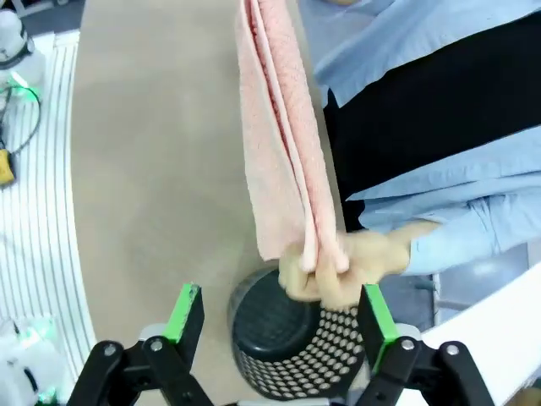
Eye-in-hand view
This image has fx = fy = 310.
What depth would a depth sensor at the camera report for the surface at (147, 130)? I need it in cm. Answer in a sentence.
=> Along the camera's viewing axis, the surface at (147, 130) is 59.8 centimetres out.
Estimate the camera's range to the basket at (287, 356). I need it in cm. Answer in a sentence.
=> From where the picture was taken, the basket at (287, 356) is about 59.1 centimetres away.
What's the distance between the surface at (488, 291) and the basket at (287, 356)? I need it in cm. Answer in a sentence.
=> A string stretched from the surface at (488, 291) to the basket at (287, 356) would measure 225.1 centimetres.
